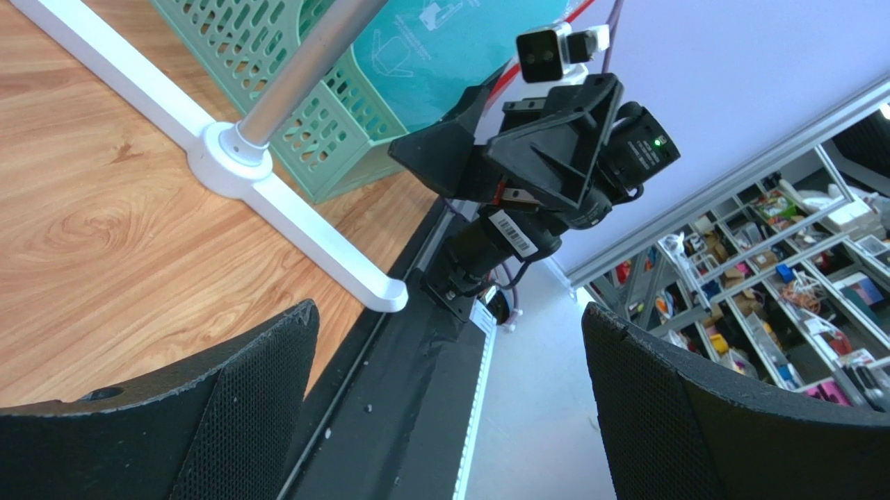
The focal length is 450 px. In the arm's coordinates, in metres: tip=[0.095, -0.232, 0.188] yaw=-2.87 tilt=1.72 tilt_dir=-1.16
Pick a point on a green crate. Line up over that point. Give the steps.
Green crate: pixel (239, 33)
Spot straight below the gripper: (200, 486)
Error right in the image ≈ -0.144 m, ignoring height (the point only appears right of the landing spot because of the viewpoint)
Error up in the image ≈ 0.322 m
Image right, in the arm's axes = (cos(yaw), sin(yaw)) = (cos(-2.87), sin(-2.87)) = (-0.963, -0.268)
Image up, in the arm's axes = (-sin(yaw), cos(yaw)) = (0.268, -0.963)
Move = error right * image right + error up * image up = -0.144 * (-0.963, -0.268) + 0.322 * (0.268, -0.963) = (0.225, -0.271) m
New position = tip + move = (0.095, -0.232) + (0.225, -0.271) = (0.320, -0.503) m
Length of the move = sqrt(0.225^2 + (-0.271)^2) = 0.352 m
Lined up before the move (within 0.02 m)? 0.352 >= 0.02, so no
